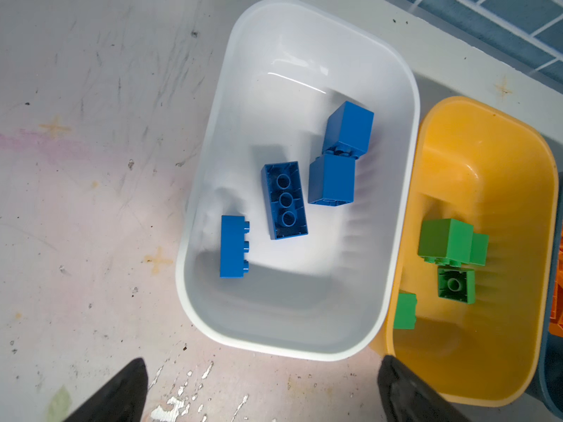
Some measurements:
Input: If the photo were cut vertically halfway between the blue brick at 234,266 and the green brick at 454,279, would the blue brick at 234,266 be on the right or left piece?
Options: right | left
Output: left
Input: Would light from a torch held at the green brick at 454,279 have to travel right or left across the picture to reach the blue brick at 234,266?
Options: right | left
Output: left
